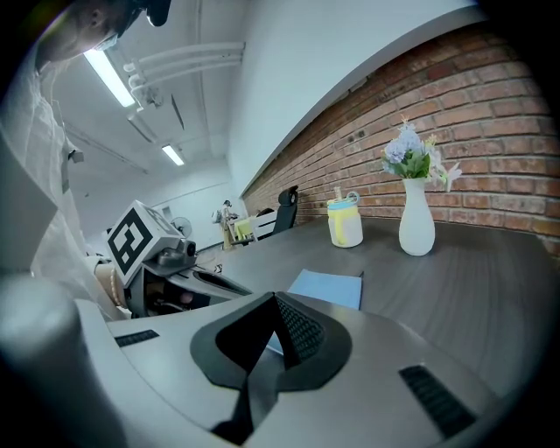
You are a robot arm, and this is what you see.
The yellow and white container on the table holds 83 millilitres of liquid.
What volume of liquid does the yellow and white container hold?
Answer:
The container holds 83 millilitres of liquid.
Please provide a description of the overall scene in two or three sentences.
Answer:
The wide-angle view shows a dark tabletop beside a brick wall, holding a vase of flowers, a yellow and white container and a flat light blue item. A gripper occupies the foreground, and another device bearing a black-and-white square marker is visible on the left. The room behind has a white ceiling with bright lights, and part of a person appears at the left edge.
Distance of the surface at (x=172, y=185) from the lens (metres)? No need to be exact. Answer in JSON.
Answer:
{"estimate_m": 3.7}
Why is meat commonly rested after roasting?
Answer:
Resting allows the juices to redistribute, so that less is lost when the meat is carved.
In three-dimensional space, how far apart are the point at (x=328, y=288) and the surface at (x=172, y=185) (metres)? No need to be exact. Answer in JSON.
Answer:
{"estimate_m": 5.3}
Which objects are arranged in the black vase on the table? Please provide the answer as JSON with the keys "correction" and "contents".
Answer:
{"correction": "The vase is white, not black.", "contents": "flowers with some green leaves"}
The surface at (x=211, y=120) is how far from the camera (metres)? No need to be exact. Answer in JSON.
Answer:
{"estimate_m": 2.3}
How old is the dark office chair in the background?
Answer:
The photo cannot show its age.
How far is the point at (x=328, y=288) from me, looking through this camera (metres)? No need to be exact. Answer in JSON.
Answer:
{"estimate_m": 0.3}
